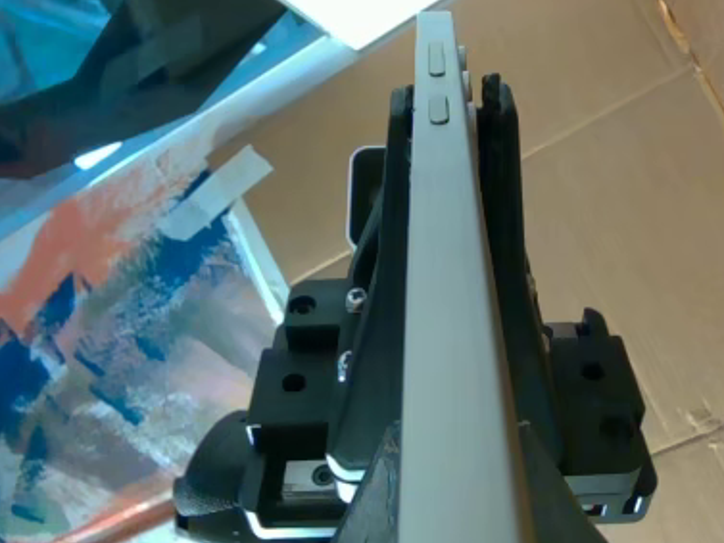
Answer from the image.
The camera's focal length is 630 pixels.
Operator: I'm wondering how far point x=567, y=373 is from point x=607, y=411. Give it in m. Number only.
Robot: 0.019
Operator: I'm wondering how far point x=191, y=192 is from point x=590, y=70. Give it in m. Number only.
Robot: 0.535
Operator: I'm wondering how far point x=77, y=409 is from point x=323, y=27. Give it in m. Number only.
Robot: 0.658
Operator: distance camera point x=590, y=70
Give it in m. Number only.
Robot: 0.665
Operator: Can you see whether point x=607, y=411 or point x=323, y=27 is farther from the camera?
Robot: point x=323, y=27
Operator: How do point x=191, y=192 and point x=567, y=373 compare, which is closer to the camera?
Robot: point x=567, y=373
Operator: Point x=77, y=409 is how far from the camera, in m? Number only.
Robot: 0.974
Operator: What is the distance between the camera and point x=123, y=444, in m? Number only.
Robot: 0.955
